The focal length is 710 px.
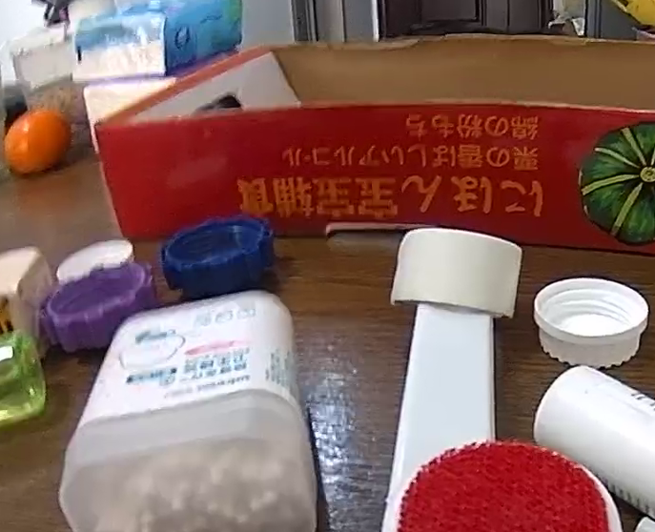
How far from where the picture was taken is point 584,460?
0.171 meters

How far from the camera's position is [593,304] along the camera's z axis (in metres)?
0.245

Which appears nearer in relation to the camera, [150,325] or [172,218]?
[150,325]

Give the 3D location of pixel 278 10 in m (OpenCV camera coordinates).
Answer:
(-0.293, -1.277, 3.395)

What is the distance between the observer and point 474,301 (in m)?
0.237

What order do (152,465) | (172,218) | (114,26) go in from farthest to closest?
(114,26), (172,218), (152,465)

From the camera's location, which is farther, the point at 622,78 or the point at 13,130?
the point at 13,130

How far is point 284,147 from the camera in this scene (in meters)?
0.347

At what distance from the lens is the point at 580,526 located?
118 millimetres

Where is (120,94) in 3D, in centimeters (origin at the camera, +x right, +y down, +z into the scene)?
(-18.1, -15.0, 58.2)

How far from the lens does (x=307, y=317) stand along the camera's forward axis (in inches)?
11.62

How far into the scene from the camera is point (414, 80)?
0.539 meters

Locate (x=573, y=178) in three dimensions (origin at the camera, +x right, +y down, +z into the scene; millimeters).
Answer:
(107, -41, 303)

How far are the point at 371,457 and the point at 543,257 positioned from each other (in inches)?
5.80

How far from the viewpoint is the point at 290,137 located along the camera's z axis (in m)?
0.343

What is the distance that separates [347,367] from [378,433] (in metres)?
0.040

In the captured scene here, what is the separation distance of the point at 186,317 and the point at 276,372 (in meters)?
0.049

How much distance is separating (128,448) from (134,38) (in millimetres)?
473

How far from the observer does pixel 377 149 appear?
330 millimetres

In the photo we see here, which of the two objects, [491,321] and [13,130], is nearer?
[491,321]

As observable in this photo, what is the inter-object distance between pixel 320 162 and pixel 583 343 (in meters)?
0.165

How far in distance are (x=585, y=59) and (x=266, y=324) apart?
376mm

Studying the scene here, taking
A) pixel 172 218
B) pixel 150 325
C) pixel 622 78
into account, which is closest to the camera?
pixel 150 325
